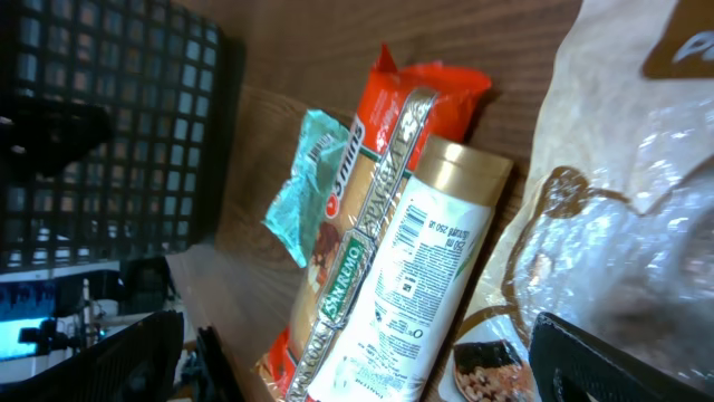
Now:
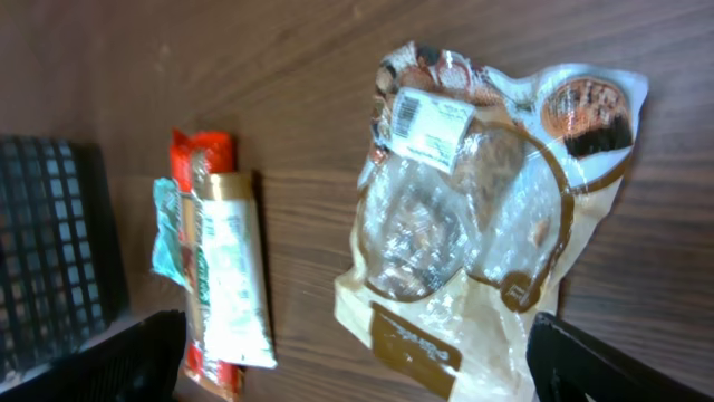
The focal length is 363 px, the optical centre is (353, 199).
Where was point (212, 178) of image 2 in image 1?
[447, 149]
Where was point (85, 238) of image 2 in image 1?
[198, 144]
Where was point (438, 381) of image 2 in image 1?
out of view
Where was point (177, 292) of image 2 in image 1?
[282, 259]
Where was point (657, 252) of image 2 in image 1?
out of view
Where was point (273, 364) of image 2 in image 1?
out of view
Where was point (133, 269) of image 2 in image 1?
[234, 200]
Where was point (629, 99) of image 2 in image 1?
out of view
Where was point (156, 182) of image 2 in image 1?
[310, 113]
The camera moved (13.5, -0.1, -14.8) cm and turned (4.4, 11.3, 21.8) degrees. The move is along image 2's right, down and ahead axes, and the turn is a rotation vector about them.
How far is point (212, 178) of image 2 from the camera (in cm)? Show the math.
In image 1: (447, 149)
Lens distortion: small
With the camera's turn undone = (447, 149) rotated by (-4.4, -11.3, -21.8) degrees = (355, 161)
Shift in x = 355 - 212 = 143 px
Pixels from centre = 355 - 353 = 2 px
Depth = (focal length * move right - pixels from centre * move ahead) / shift = (363 * 13.5 - 2 * (-14.8)) / 143 = (4900.5 - (-29.6)) / 143 = 4930.1 / 143 = 34.5 cm
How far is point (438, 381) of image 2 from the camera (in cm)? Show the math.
In image 1: out of view, so can't triangulate
Depth by eye ≈ 24.4 cm
